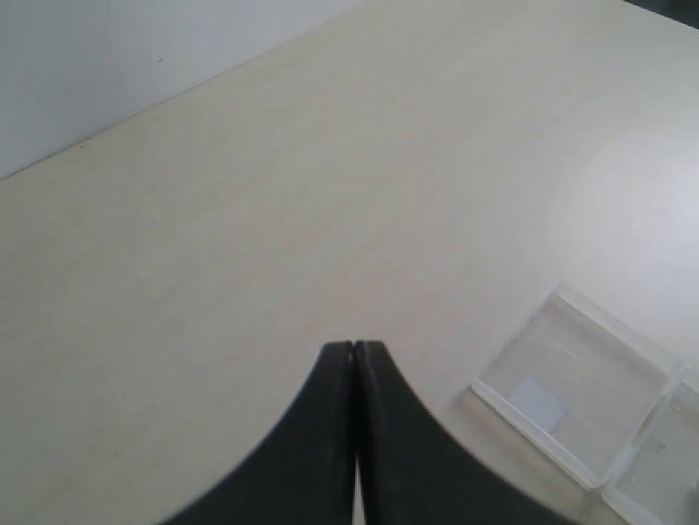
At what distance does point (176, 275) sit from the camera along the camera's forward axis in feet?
1.352

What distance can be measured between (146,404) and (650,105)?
55.2 centimetres

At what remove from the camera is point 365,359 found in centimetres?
10.5

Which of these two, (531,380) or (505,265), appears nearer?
(531,380)

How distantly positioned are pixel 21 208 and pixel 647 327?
500mm

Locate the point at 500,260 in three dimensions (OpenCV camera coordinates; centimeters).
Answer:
(12.2, 1.8, 42.7)

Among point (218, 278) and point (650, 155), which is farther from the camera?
point (650, 155)

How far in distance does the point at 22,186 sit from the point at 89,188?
5.7cm

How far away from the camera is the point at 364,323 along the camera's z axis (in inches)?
15.26

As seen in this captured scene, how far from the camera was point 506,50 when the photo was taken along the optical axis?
628 millimetres

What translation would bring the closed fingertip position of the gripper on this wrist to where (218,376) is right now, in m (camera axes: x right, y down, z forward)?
(-0.087, 0.060, 0.239)

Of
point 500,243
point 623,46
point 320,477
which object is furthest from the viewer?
point 623,46

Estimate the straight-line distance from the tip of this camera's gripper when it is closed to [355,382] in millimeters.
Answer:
24

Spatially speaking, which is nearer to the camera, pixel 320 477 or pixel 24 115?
pixel 320 477

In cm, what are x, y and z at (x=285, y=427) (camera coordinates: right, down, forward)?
(-0.9, 2.9, 8.2)

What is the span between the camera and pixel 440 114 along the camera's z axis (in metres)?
0.549

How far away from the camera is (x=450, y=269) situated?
421 mm

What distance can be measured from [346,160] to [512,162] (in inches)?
6.10

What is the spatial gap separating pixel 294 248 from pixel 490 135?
0.235 metres

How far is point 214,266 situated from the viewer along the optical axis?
0.418 m

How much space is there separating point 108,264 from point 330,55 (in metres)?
0.343

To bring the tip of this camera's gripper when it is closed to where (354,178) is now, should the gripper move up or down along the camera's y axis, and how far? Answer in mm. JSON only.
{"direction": "up", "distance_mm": 86}

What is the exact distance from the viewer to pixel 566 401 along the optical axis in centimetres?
35.2

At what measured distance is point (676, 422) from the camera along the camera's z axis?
34.5 cm

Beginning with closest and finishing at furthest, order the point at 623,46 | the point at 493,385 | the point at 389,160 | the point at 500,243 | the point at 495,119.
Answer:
the point at 493,385
the point at 500,243
the point at 389,160
the point at 495,119
the point at 623,46

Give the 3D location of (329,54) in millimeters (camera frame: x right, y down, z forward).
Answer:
(-21, -210, 616)

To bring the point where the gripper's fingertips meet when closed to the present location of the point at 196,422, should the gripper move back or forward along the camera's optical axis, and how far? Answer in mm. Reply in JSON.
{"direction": "forward", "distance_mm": 220}
